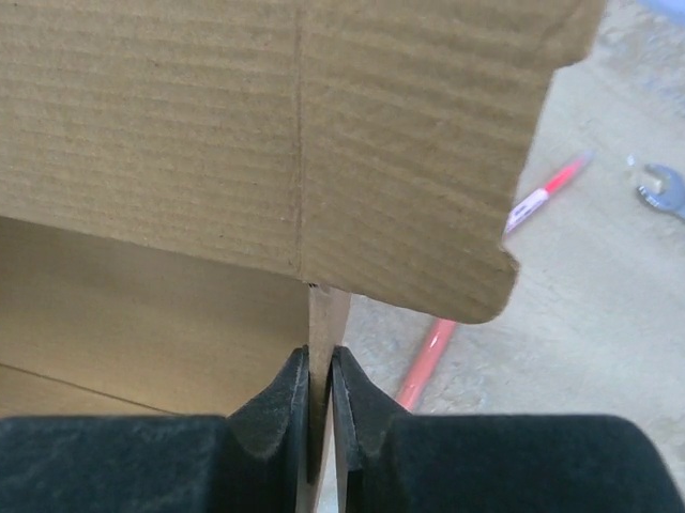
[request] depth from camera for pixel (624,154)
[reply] Roughly 34.6 centimeters
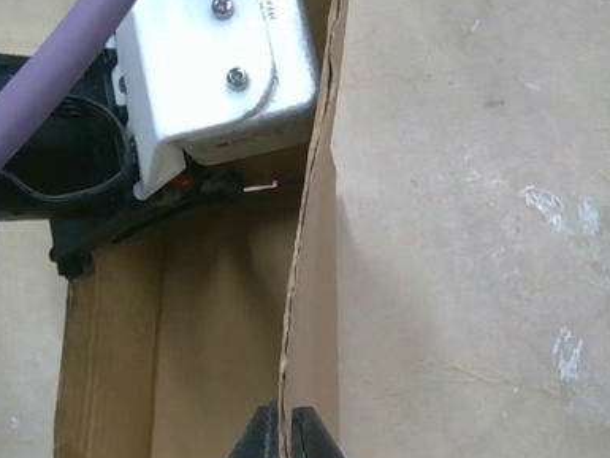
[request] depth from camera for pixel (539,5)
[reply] Roughly 39.5 centimeters
